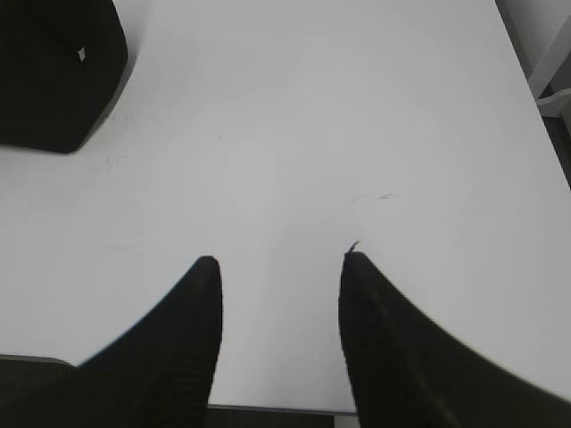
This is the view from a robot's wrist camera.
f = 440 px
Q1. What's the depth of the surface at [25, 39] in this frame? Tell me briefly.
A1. The camera is 13.8 in from the surface at [25, 39].

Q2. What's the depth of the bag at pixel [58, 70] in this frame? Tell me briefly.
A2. The camera is 15.0 in from the bag at pixel [58, 70].

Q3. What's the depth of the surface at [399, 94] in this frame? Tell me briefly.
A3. The camera is 17.9 in from the surface at [399, 94].

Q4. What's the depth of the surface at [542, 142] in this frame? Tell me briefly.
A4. The camera is 16.8 in from the surface at [542, 142].

